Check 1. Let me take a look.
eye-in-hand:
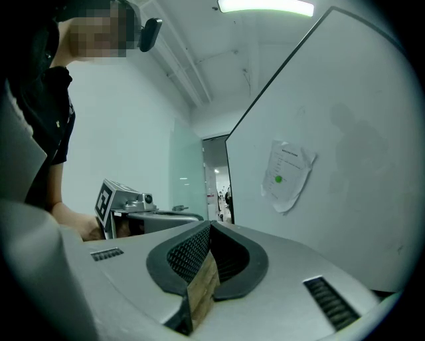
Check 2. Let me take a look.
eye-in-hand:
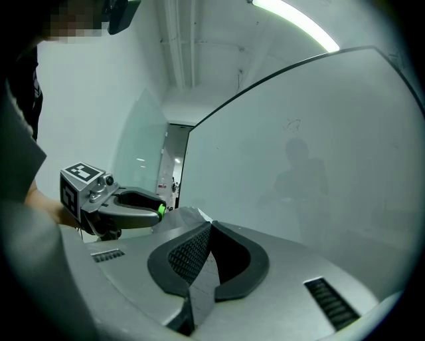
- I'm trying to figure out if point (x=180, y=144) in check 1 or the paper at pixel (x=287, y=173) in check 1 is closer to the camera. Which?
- Between point (x=180, y=144) in check 1 and the paper at pixel (x=287, y=173) in check 1, the one that comes first in depth is the paper at pixel (x=287, y=173) in check 1.
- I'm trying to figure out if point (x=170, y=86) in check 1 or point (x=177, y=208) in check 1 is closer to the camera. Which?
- Measured from the camera, the closer of point (x=170, y=86) in check 1 and point (x=177, y=208) in check 1 is point (x=177, y=208) in check 1.
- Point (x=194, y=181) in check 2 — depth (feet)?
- The camera depth at point (x=194, y=181) in check 2 is 1.9ft.
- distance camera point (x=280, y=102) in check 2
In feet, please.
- The camera depth at point (x=280, y=102) in check 2 is 0.8ft.
